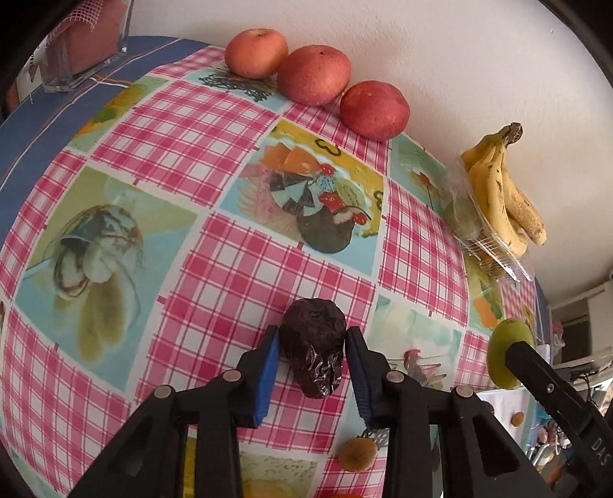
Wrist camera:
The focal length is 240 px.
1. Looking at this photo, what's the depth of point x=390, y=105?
182 millimetres.
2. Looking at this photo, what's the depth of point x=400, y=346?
158 millimetres.
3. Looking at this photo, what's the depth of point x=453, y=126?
239 millimetres.
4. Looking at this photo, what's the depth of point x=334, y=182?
176 millimetres.
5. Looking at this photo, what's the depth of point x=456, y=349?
182 millimetres.
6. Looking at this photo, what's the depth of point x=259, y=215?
142 millimetres.
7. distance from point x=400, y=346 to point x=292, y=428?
96 millimetres.
